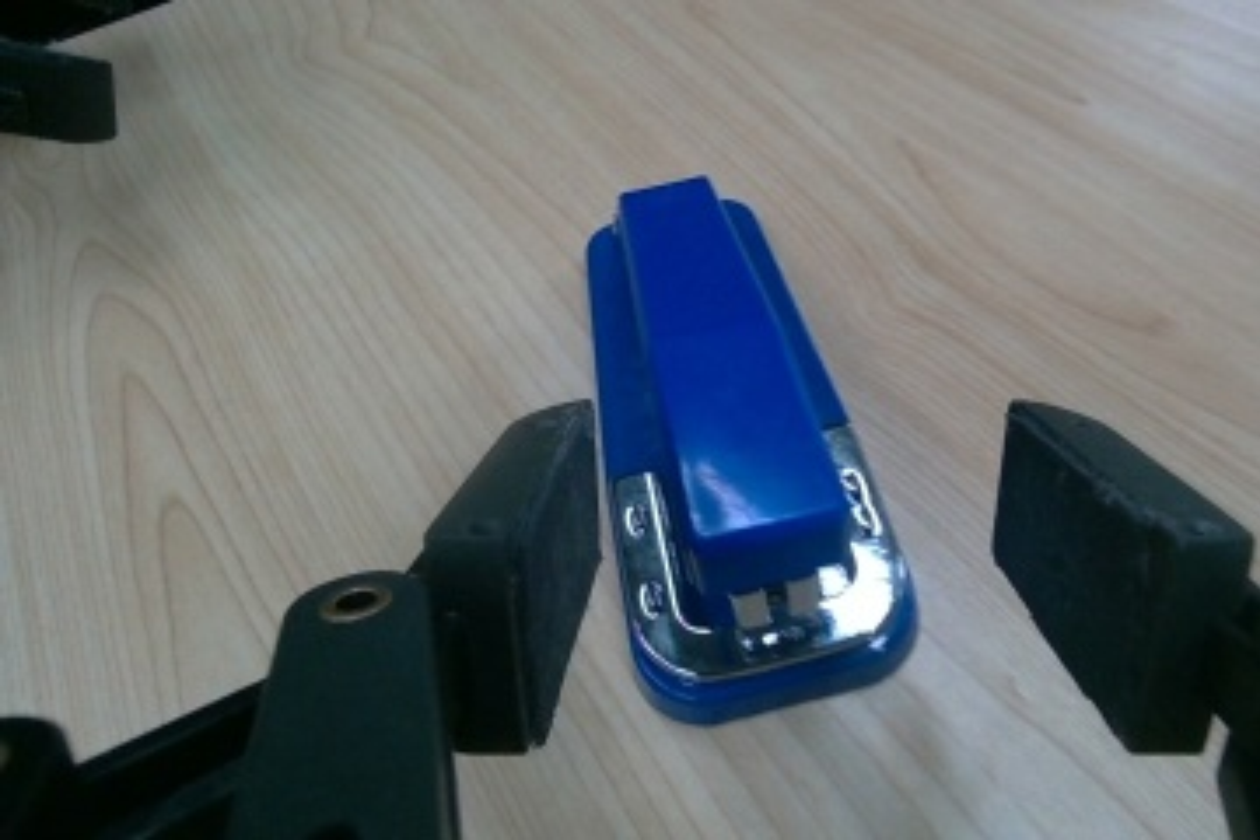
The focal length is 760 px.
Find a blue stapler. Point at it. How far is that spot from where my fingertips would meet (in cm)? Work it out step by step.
Where the fingertips would meet: at (800, 463), depth ≈ 11.2 cm
Blue stapler: at (810, 565), depth ≈ 10.9 cm
Ahead = object depth − fingertip depth = 10.9 − 11.2 = -0.3 cm
Right of the fingertips ≈ 0.1 cm
Down from the fingertips ≈ 1.4 cm
Straight-line distance = √(ahead² + right² + down²) = √((-0.3)² + 0.1² + 1.4²) = 1.4 cm
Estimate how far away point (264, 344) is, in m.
0.213
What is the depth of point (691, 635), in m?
0.143
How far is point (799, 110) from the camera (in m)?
0.253
